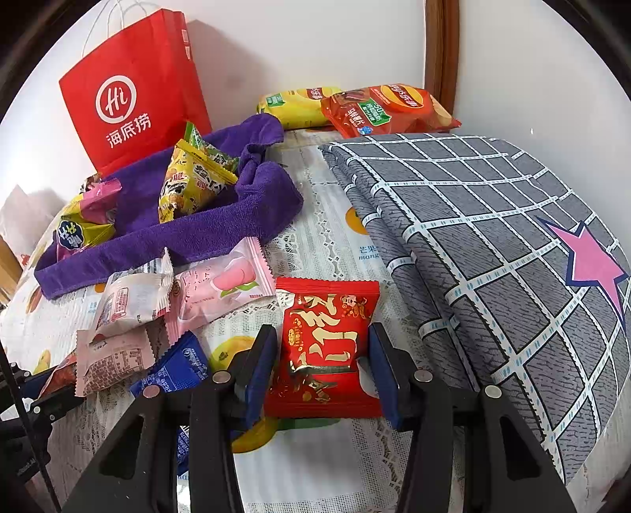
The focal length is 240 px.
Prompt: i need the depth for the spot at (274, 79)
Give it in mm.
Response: ~351 mm.

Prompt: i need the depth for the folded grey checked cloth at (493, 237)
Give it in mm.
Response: ~123 mm.

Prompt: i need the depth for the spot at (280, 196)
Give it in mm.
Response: ~165 mm.

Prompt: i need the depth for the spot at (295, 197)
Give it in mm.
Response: ~184 mm.

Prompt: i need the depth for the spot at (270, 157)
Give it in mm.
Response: ~266 mm.

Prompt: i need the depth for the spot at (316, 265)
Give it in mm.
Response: ~155 mm.

